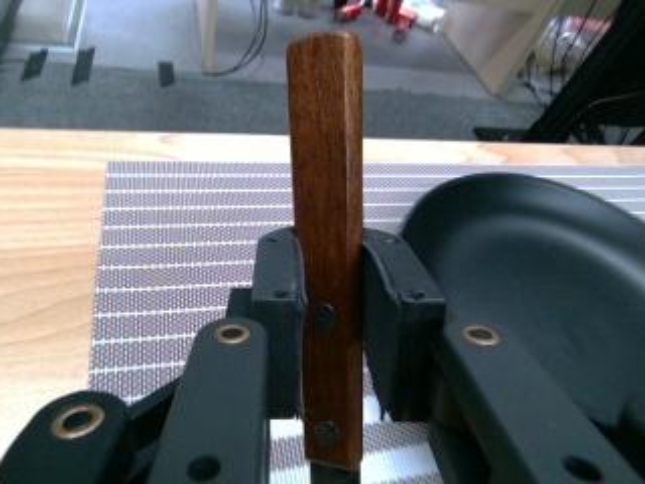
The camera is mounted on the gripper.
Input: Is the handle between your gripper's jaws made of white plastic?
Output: No, it's brown wood.
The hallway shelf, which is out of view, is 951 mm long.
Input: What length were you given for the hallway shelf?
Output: 951 mm
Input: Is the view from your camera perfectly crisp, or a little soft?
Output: A little soft and grainy.
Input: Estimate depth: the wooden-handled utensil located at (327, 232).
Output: 93 mm.
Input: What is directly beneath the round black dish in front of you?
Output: It is on a woven, striped placemat on a light wooden table.
